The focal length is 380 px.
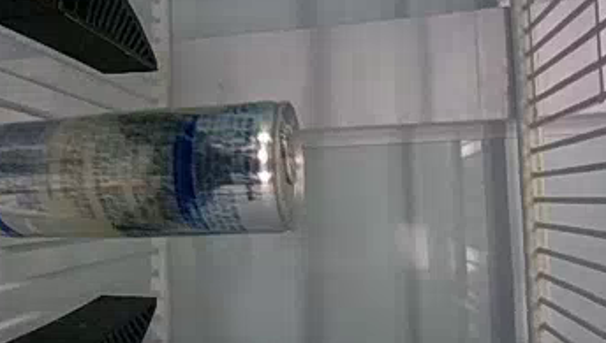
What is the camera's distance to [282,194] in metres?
0.131

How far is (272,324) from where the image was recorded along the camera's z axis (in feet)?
1.003

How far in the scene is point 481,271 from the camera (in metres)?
0.284

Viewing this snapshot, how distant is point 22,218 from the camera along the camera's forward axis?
0.483 ft

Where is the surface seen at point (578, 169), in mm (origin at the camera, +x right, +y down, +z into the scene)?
(149, -1, 208)

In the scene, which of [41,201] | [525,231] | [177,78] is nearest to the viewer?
[41,201]

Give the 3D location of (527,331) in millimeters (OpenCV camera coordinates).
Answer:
(154, 110, 259)

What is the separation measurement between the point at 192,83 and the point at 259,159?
0.221m

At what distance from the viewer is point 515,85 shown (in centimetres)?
27.6

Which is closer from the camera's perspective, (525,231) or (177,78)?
(525,231)

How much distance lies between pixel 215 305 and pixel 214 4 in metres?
0.259

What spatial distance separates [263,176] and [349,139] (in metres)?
0.188

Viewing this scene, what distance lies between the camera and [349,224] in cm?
30.2

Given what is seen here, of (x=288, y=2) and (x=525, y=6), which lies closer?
(x=525, y=6)

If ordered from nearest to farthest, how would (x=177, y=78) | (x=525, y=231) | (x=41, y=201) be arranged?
(x=41, y=201)
(x=525, y=231)
(x=177, y=78)

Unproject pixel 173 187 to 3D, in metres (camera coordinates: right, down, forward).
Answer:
(-0.045, 0.006, 0.131)

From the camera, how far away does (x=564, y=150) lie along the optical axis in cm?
26.9

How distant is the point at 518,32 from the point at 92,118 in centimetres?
27.4

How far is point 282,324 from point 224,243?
8.1cm

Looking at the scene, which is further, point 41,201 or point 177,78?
point 177,78

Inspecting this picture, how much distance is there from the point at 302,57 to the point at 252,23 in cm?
5.9

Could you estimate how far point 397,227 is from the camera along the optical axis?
0.972 ft

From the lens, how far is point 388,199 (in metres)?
0.299
